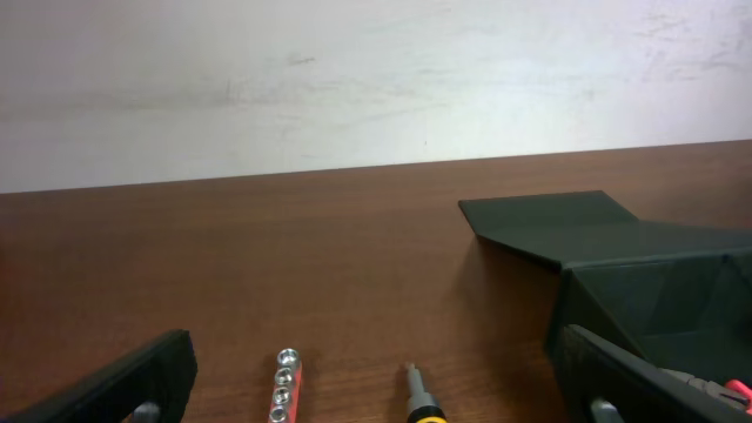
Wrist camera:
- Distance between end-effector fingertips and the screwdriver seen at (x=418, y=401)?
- 17.4 cm
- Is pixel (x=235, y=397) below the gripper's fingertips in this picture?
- yes
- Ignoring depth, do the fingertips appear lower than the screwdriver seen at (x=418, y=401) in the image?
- no
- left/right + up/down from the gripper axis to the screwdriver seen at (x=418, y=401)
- 2.8 cm to the right / 14.3 cm down
